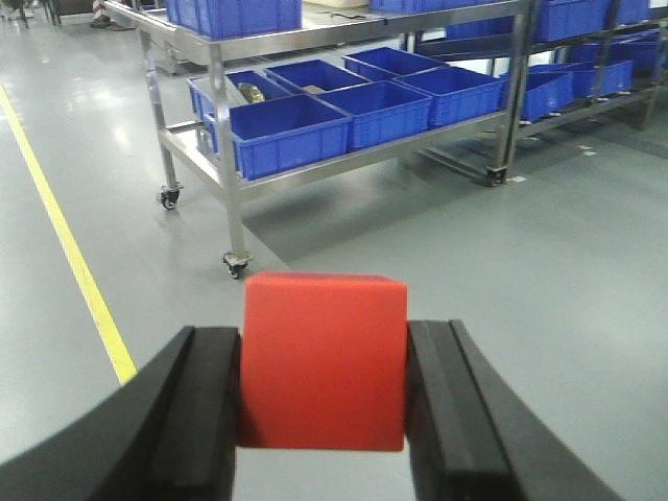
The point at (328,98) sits 2164 mm from the camera.
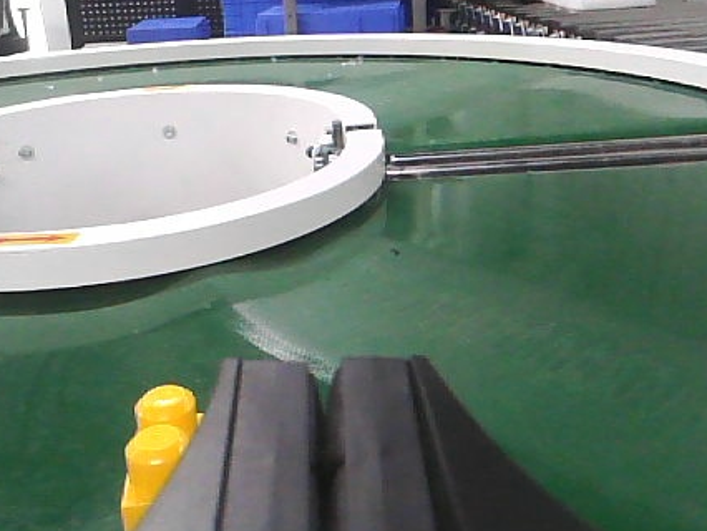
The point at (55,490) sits 406 mm from the camera.
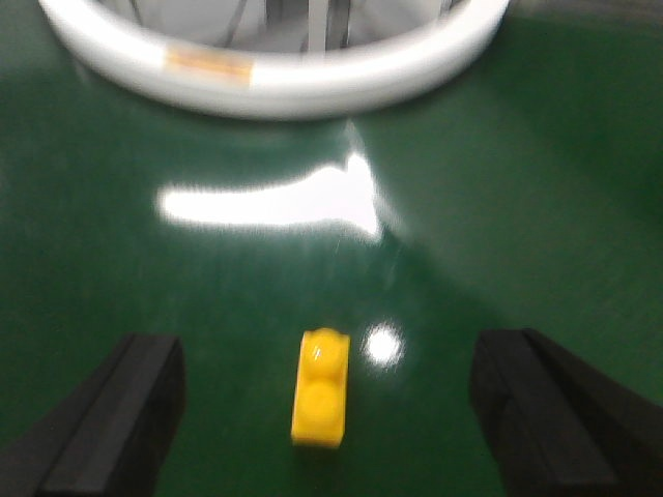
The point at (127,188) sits 451 mm from the camera.
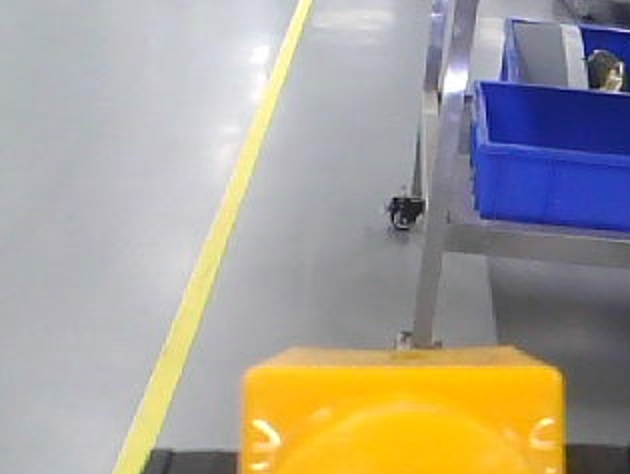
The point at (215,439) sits 1751 mm from the camera.
